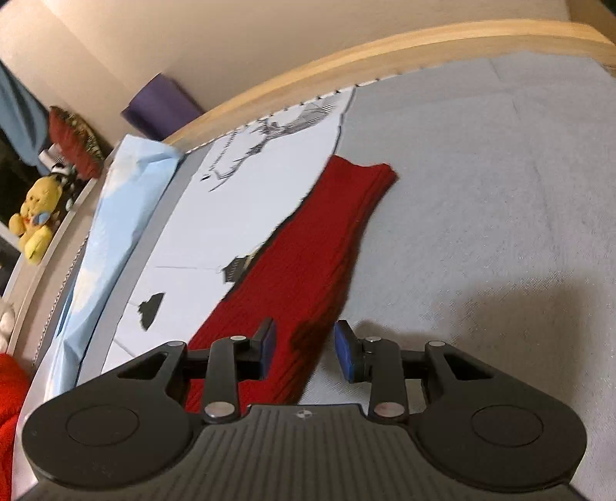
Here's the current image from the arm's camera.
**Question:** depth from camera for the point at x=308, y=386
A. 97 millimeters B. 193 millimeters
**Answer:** B. 193 millimeters

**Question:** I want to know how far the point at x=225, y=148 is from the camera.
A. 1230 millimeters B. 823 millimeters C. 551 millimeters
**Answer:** C. 551 millimeters

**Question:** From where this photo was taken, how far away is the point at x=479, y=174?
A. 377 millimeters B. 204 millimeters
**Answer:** B. 204 millimeters

